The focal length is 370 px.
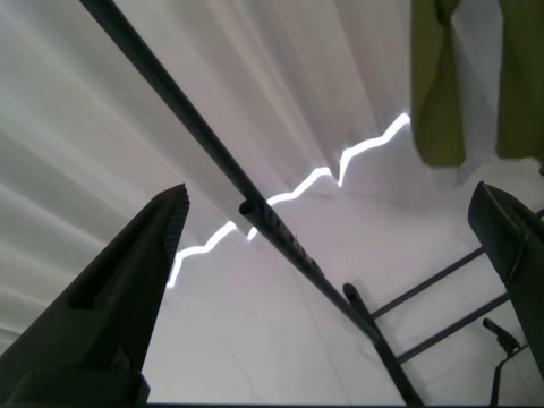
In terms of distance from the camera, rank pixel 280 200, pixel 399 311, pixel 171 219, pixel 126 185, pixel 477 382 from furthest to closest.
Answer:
pixel 280 200, pixel 126 185, pixel 399 311, pixel 477 382, pixel 171 219

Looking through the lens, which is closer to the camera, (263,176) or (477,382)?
(477,382)

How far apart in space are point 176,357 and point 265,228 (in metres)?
0.976

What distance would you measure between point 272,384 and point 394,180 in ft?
2.579

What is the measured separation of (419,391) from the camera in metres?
0.912

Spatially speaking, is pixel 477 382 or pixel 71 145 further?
pixel 71 145

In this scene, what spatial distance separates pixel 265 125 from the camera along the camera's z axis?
122.9 cm

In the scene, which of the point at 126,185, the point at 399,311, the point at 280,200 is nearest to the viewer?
the point at 399,311

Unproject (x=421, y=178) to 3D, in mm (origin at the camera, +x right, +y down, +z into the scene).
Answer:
(520, -89, 1249)

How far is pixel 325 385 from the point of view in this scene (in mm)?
1025

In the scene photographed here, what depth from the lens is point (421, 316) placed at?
3.310 feet

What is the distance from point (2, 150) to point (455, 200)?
130.5 centimetres

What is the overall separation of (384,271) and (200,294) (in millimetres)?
684

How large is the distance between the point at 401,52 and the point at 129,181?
0.975m

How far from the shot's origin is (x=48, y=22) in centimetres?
84.9

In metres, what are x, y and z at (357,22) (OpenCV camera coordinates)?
(0.251, -0.530, 1.057)

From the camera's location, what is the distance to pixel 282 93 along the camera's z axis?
45.37 inches

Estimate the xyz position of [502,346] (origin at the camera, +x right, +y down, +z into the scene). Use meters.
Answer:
(0.564, 0.348, 0.855)

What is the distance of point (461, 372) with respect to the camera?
0.893 m

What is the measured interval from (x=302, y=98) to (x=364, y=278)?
61.0 cm

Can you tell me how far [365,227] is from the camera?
1.249 meters

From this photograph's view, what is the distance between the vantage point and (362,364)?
101.4 cm
